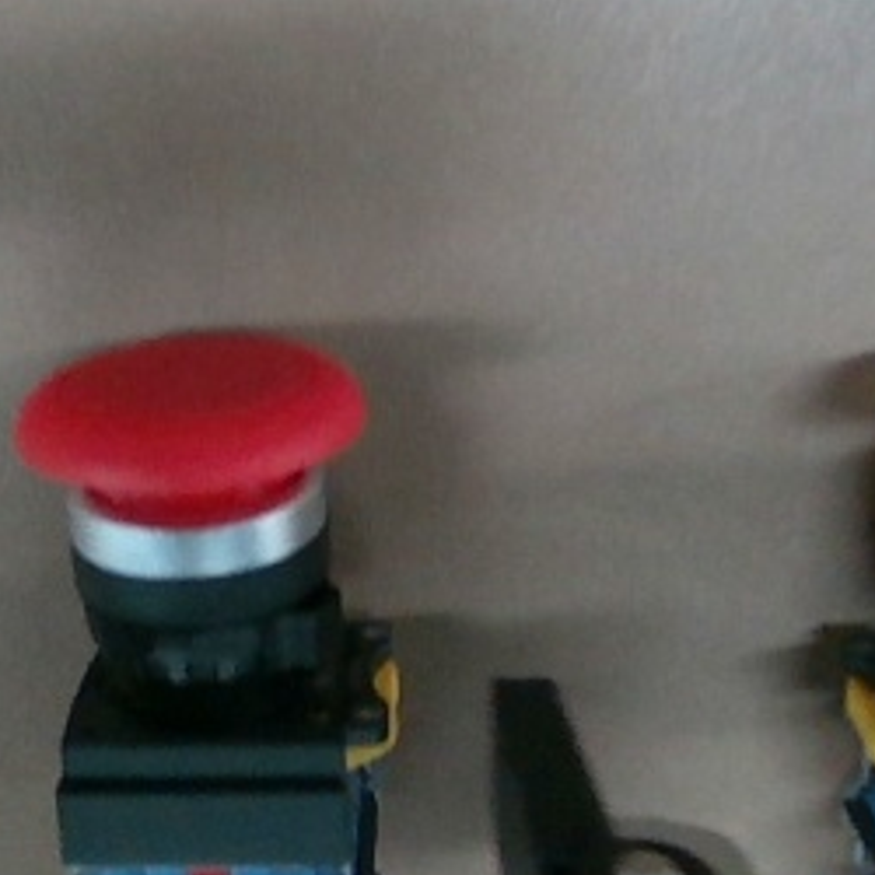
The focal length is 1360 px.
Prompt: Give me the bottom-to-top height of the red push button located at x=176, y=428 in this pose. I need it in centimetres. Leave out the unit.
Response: 2.8

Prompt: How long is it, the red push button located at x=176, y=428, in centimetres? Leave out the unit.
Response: 3.7

